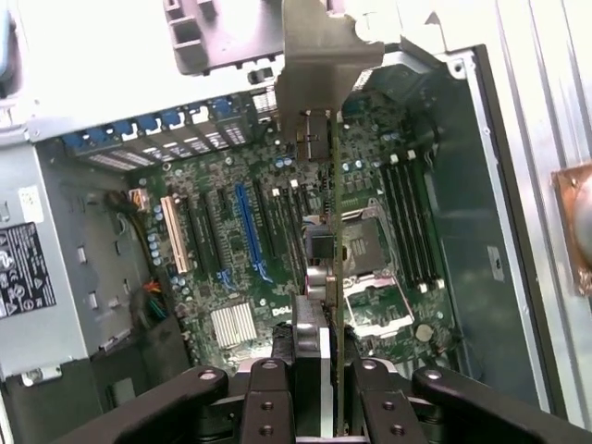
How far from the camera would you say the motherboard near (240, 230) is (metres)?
0.414m
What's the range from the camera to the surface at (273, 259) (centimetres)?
40.9cm
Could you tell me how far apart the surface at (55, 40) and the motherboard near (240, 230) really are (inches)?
12.3in
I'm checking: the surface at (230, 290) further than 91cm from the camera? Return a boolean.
false
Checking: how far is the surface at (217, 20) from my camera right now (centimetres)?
42.4cm
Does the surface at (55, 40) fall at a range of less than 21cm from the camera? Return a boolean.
false
